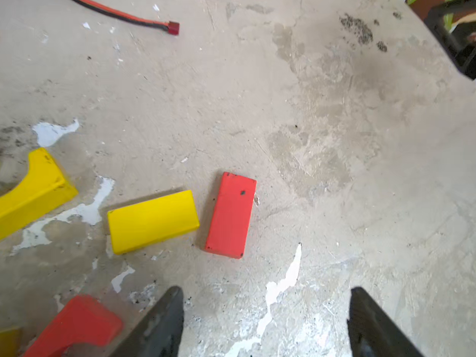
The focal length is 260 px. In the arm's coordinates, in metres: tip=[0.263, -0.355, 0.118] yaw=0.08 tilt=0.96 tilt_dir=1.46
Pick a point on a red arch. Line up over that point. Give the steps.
Red arch: at (68, 340)
Where the gripper would land: (222, 302)
Offset right in the image ≈ -0.083 m
Offset up in the image ≈ -0.015 m
Image right, in the arm's axes = (cos(yaw), sin(yaw)) = (cos(0.08), sin(0.08)) = (0.997, 0.080)
Image up, in the arm's axes = (-sin(yaw), cos(yaw)) = (-0.080, 0.997)
Move = offset right × image right + offset up × image up = -0.083 × (0.997, 0.080) + (-0.015) × (-0.080, 0.997) = (-0.082, -0.022) m
Goal = tip + move = (0.263, -0.355) + (-0.082, -0.022) = (0.181, -0.377) m
Length of the move = √((-0.082)² + (-0.022)²) = 0.085 m
Lined up to begin with (within 0.02 m)? 0.085 ≥ 0.02, so no
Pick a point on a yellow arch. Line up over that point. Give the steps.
Yellow arch: at (1, 205)
Where the gripper would land: (222, 302)
Offset right in the image ≈ -0.137 m
Offset up in the image ≈ 0.049 m
Image right, in the arm's axes = (cos(yaw), sin(yaw)) = (cos(0.08), sin(0.08)) = (0.997, 0.080)
Image up, in the arm's axes = (-sin(yaw), cos(yaw)) = (-0.080, 0.997)
Move = offset right × image right + offset up × image up = -0.137 × (0.997, 0.080) + 0.049 × (-0.080, 0.997) = (-0.141, 0.038) m
Goal = tip + move = (0.263, -0.355) + (-0.141, 0.038) = (0.122, -0.317) m
Length of the move = √((-0.141)² + 0.038²) = 0.146 m
Lined up to begin with (within 0.02 m)? 0.146 ≥ 0.02, so no
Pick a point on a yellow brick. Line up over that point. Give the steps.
Yellow brick: at (152, 220)
Where the gripper would land: (222, 302)
Offset right in the image ≈ -0.056 m
Offset up in the image ≈ 0.050 m
Image right, in the arm's axes = (cos(yaw), sin(yaw)) = (cos(0.08), sin(0.08)) = (0.997, 0.080)
Image up, in the arm's axes = (-sin(yaw), cos(yaw)) = (-0.080, 0.997)
Move = offset right × image right + offset up × image up = -0.056 × (0.997, 0.080) + 0.050 × (-0.080, 0.997) = (-0.060, 0.045) m
Goal = tip + move = (0.263, -0.355) + (-0.060, 0.045) = (0.203, -0.310) m
Length of the move = √((-0.060)² + 0.045²) = 0.075 m
Lined up to begin with (within 0.02 m)? 0.075 ≥ 0.02, so no
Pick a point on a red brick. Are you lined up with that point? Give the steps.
Red brick: at (231, 215)
Where the gripper would land: (222, 302)
Offset right in the image ≈ 0.001 m
Offset up in the image ≈ 0.057 m
Image right, in the arm's axes = (cos(yaw), sin(yaw)) = (cos(0.08), sin(0.08)) = (0.997, 0.080)
Image up, in the arm's axes = (-sin(yaw), cos(yaw)) = (-0.080, 0.997)
Move = offset right × image right + offset up × image up = 0.001 × (0.997, 0.080) + 0.057 × (-0.080, 0.997) = (-0.004, 0.057) m
Goal = tip + move = (0.263, -0.355) + (-0.004, 0.057) = (0.259, -0.298) m
Length of the move = √((-0.004)² + 0.057²) = 0.057 m
Lined up (within 0.02 m)? 0.057 ≥ 0.02, so no
